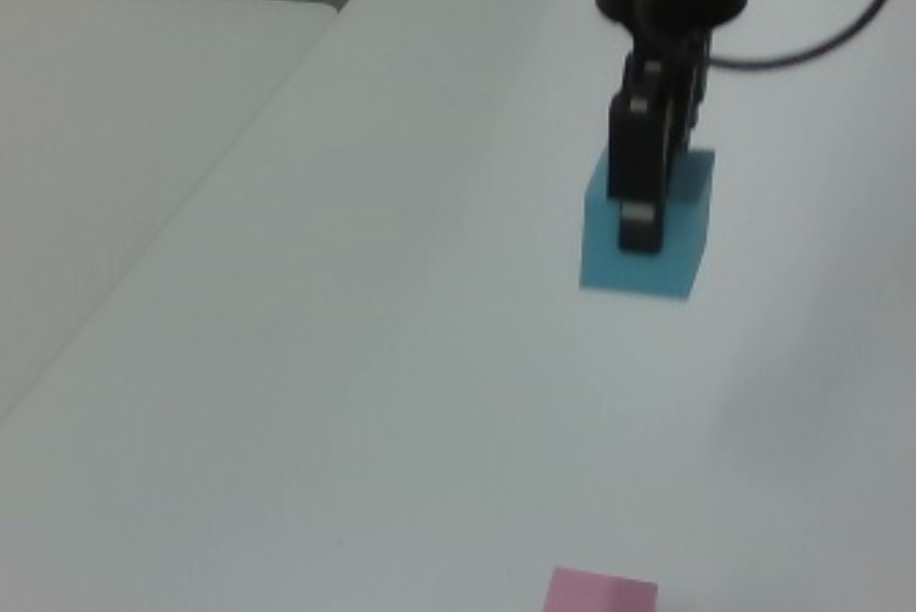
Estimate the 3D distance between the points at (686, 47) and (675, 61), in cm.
2.7
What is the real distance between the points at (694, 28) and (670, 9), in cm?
1.6
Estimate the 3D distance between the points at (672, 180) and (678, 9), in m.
0.15
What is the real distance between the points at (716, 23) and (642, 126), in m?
0.06
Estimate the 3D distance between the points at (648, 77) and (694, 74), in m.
0.03
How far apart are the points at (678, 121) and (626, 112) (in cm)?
4.7
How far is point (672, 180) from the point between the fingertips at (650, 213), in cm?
3.1
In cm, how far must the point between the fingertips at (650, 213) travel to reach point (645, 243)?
3.5
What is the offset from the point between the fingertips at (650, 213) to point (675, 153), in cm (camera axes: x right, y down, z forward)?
1.5, -3.4, 0.7
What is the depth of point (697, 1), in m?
0.80
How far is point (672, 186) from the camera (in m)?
0.93
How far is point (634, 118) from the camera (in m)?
0.81
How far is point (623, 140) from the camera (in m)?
0.82
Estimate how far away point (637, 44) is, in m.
0.82
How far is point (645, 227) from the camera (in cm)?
87.2
